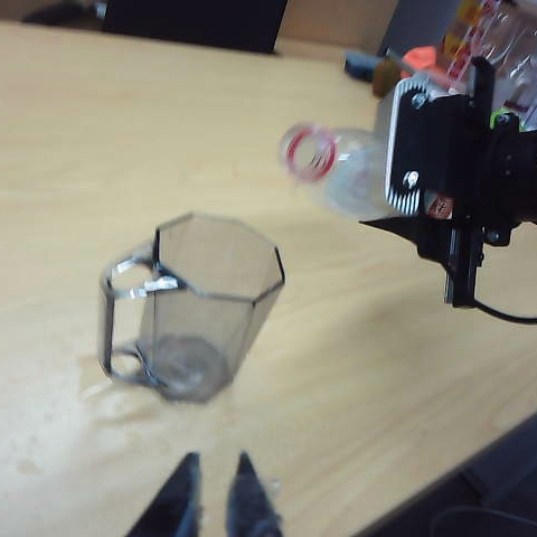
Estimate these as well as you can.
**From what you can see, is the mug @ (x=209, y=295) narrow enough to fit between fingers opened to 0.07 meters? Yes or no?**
No.

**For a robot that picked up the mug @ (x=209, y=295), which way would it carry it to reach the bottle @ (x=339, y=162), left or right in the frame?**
Right.

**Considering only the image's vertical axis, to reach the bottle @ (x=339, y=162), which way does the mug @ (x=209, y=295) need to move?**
Up.

